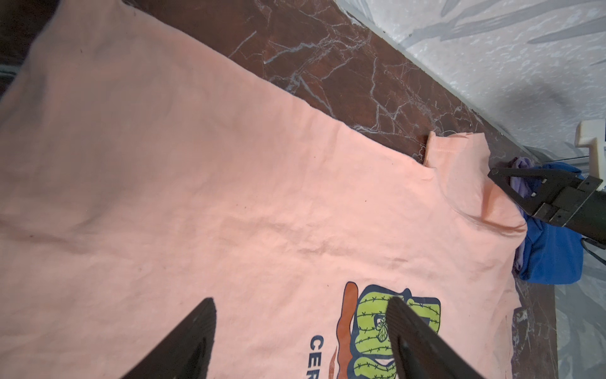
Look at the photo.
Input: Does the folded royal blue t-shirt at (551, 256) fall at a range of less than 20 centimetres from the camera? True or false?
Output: false
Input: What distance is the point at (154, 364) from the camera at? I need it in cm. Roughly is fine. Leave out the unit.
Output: 6
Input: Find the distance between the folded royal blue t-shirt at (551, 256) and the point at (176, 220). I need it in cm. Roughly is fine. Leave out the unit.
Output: 63
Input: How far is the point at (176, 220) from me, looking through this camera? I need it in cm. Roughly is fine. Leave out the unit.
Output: 16
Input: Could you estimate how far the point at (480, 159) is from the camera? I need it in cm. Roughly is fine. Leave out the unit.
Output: 38
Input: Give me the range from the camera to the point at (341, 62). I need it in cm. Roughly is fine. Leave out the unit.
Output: 25
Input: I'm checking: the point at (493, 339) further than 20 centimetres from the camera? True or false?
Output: true
